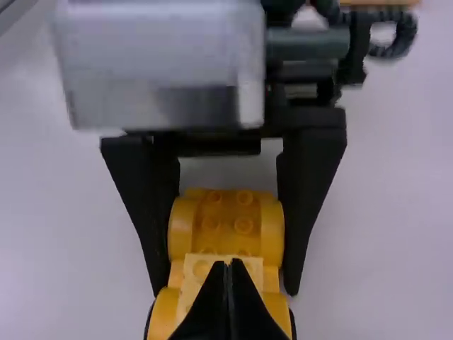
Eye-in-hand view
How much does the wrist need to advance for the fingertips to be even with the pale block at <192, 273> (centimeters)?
1.2cm
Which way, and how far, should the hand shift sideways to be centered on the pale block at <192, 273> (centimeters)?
Left: 1.5cm
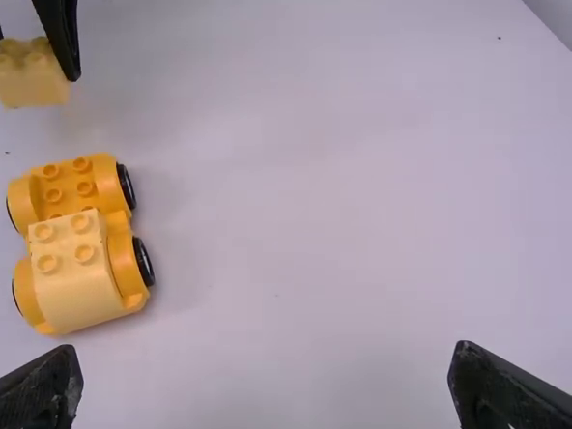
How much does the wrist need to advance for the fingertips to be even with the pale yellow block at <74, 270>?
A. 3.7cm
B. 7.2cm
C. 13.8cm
B
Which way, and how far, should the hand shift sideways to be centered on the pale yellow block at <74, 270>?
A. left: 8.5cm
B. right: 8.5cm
A
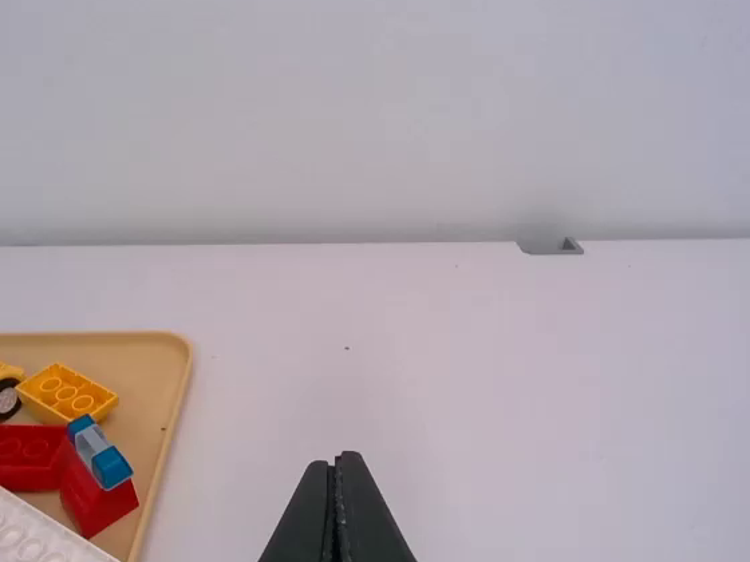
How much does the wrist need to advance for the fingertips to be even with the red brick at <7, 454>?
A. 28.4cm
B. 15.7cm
B
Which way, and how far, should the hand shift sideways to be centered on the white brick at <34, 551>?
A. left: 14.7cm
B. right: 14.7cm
A
